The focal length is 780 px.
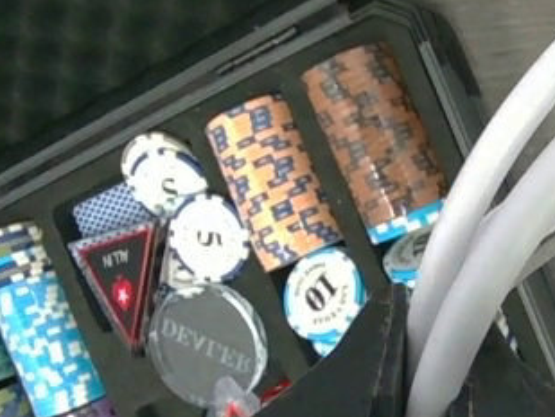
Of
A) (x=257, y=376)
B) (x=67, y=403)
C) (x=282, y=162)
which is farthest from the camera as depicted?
(x=67, y=403)

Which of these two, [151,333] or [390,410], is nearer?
[390,410]

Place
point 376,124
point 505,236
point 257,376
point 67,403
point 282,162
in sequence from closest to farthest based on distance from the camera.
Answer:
point 505,236 < point 376,124 < point 282,162 < point 257,376 < point 67,403

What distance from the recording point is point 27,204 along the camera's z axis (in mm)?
415

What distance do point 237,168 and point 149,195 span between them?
62mm

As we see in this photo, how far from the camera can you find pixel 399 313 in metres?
0.12

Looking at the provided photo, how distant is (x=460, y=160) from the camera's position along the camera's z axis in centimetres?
30.6

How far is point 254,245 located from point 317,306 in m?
0.04

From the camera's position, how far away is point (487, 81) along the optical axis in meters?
0.34

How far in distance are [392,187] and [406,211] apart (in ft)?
0.04

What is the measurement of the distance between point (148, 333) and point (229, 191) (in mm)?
79

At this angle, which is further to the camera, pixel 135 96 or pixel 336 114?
pixel 135 96

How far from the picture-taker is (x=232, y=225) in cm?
35.4

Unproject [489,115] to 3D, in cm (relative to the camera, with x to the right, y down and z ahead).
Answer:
(9.4, -4.1, 33.4)

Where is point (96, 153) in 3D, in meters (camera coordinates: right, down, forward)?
(-0.082, -0.026, 0.390)

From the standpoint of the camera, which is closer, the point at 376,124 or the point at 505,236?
the point at 505,236

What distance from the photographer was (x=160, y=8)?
35.2 cm

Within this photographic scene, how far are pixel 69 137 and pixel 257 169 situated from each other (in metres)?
0.11

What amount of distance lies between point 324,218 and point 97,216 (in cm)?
12.7

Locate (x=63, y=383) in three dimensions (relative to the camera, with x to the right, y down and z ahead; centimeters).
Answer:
(-10.1, 8.5, 40.4)

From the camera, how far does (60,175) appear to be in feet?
1.32

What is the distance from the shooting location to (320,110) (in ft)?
1.03

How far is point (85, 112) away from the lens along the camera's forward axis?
38.9cm
